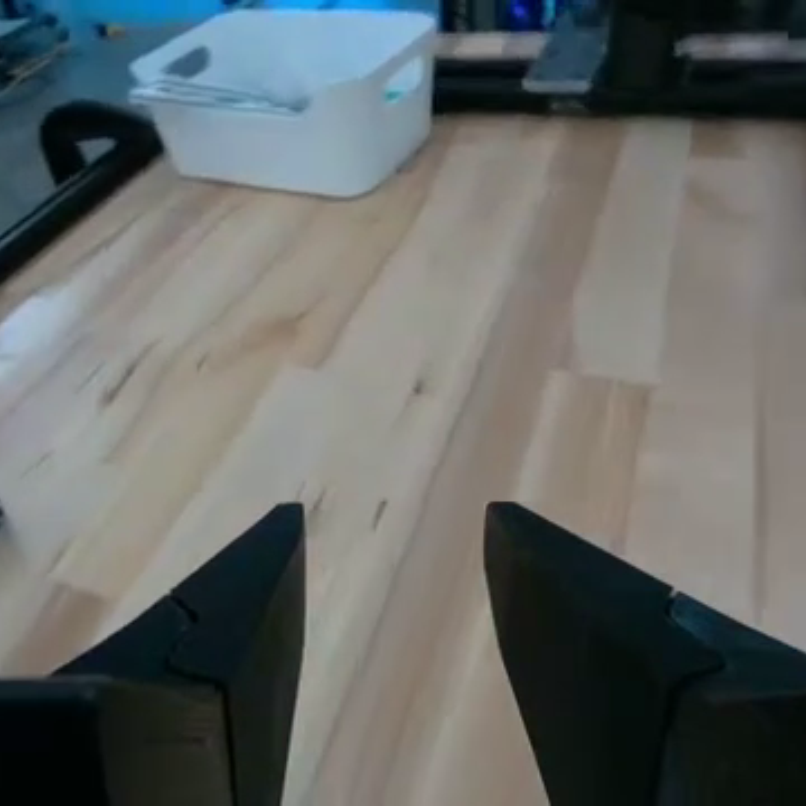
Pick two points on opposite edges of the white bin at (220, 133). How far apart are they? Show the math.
Real size ~ 21.4 cm
Opposite edges: (139, 104), (430, 104)
Apparent size = 430 - 139 = 291 px
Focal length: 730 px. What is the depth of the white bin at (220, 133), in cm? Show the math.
Depth = focal length * real size / apparent size = 730 * 21.4 / 291 = 53.7 cm
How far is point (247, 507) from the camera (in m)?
0.312
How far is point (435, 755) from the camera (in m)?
0.227
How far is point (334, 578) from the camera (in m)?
0.280
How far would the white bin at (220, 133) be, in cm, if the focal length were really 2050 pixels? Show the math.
Depth = focal length * real size / apparent size = 2050 * 21.4 / 291 = 150.8 cm
